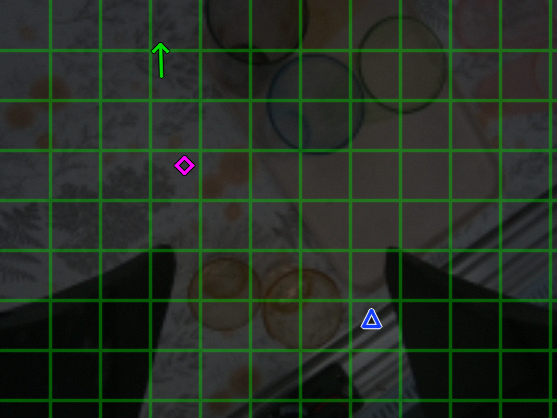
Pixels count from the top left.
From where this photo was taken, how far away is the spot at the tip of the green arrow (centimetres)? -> 39 centimeters
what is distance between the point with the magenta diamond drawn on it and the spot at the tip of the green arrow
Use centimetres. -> 14 centimeters
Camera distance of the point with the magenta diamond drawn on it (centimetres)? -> 40 centimeters
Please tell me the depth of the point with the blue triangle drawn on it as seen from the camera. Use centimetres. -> 45 centimeters
